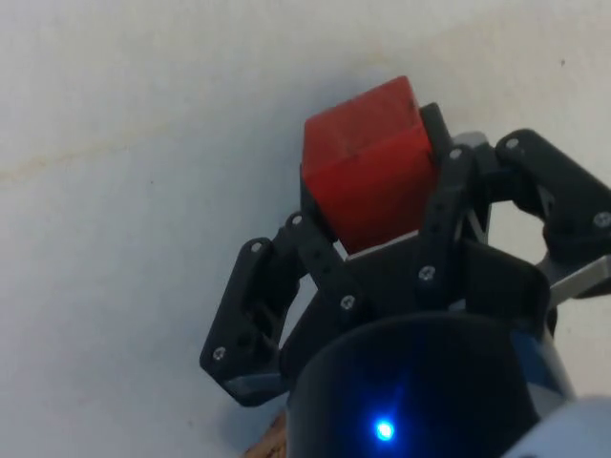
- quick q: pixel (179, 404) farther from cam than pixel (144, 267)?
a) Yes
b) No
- a) Yes
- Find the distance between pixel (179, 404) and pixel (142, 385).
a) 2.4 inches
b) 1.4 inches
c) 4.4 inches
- b) 1.4 inches
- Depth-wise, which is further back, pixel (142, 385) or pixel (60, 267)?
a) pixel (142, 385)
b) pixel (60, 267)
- a) pixel (142, 385)
